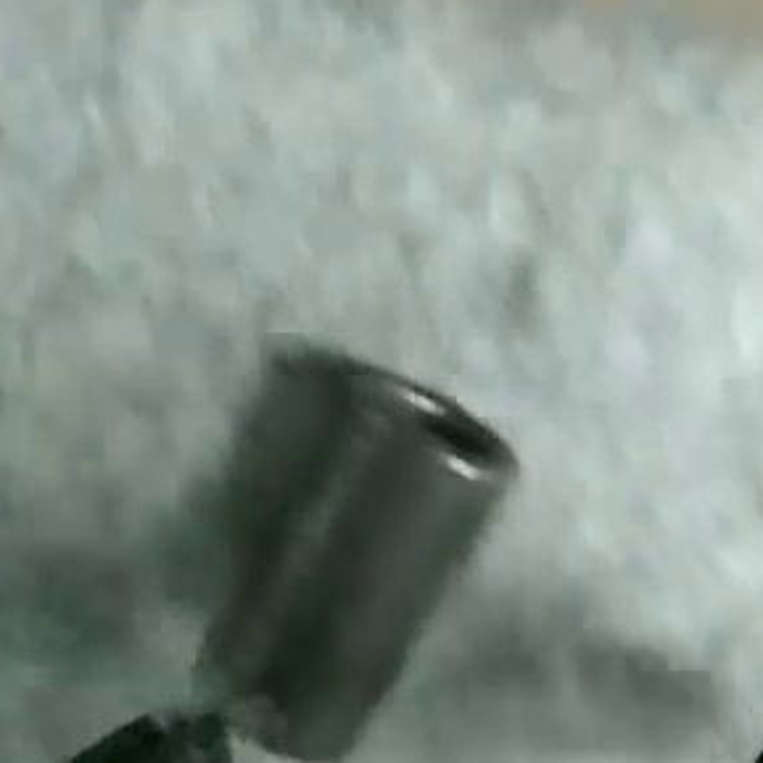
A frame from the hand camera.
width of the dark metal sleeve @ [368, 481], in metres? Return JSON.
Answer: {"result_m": 0.023}
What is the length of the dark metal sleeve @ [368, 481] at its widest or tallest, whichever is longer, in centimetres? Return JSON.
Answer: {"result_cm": 3.7}
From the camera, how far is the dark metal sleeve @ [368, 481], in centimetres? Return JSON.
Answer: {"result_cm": 11.2}
